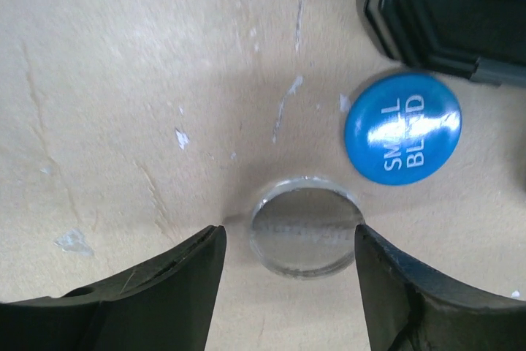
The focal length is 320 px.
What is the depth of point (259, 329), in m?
0.198
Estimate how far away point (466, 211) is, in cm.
16.1
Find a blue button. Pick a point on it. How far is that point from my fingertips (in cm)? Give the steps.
Where the fingertips would meet: at (289, 231), depth ≈ 14.8 cm
Blue button: at (403, 128), depth ≈ 13.2 cm
Forward = object depth - fingertip depth = 13.2 - 14.8 = -1.6 cm
Right of the fingertips ≈ 4.9 cm
Down from the fingertips ≈ -4.6 cm
Straight-line distance = √(forward² + right² + down²) = √((-1.6)² + 4.9² + (-4.6)²) = 6.9 cm
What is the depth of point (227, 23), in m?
0.116
